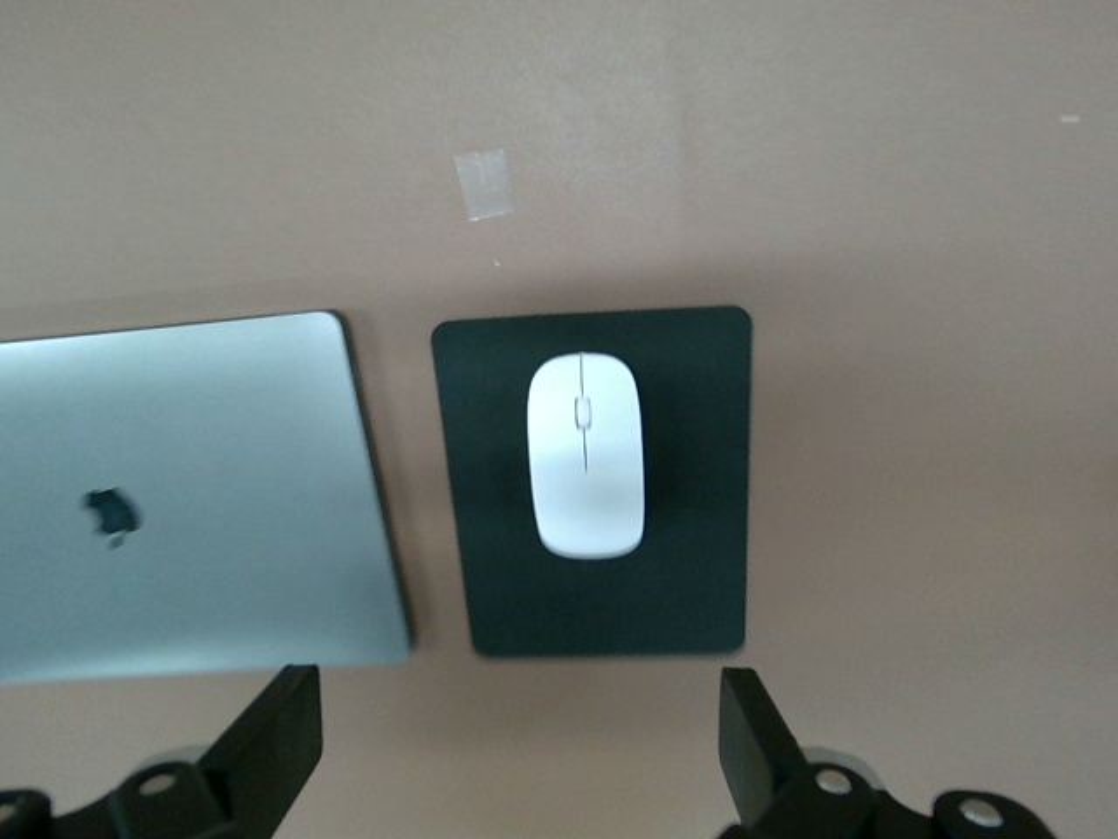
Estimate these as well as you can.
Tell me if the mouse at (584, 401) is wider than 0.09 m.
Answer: no
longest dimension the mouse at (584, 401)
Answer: around 0.113 m
